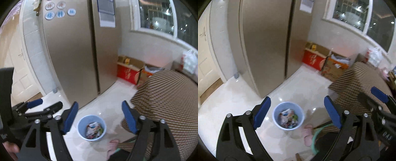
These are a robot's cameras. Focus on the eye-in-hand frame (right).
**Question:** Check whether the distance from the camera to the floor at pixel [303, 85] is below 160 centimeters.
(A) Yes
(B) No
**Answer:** A

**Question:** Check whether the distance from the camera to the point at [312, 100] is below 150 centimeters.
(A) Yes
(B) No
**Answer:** A

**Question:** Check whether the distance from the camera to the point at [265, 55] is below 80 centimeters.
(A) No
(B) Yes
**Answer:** B

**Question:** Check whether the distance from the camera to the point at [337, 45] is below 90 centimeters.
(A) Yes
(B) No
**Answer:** B

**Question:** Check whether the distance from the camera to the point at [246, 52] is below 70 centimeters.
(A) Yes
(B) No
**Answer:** A

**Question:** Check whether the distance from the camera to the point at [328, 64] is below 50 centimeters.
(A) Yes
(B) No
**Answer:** B

